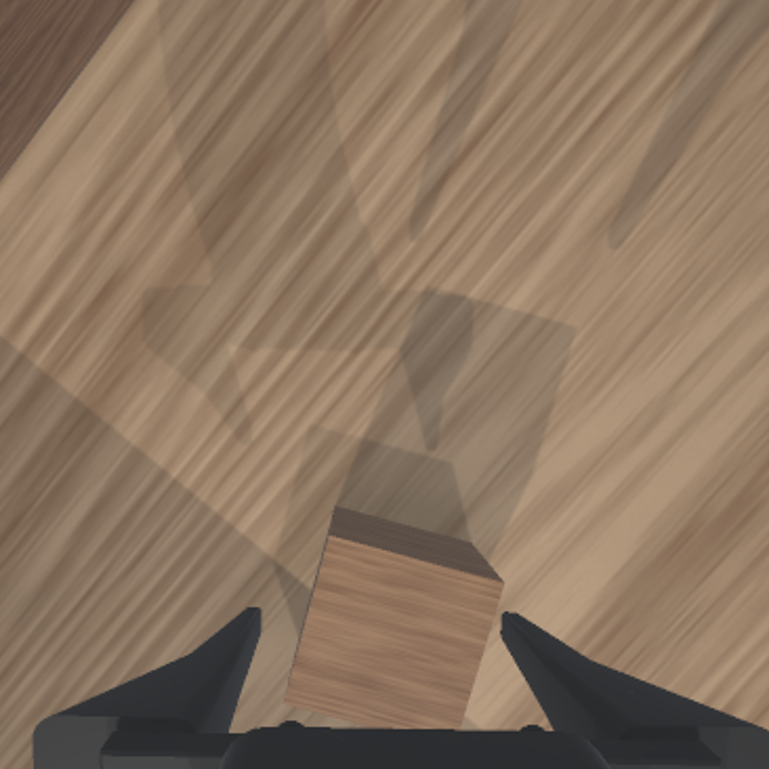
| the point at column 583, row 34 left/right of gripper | right |
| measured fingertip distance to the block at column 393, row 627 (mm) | 25 |
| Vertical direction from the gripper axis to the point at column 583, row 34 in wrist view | up |
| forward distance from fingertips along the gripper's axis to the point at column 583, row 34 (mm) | 77 |
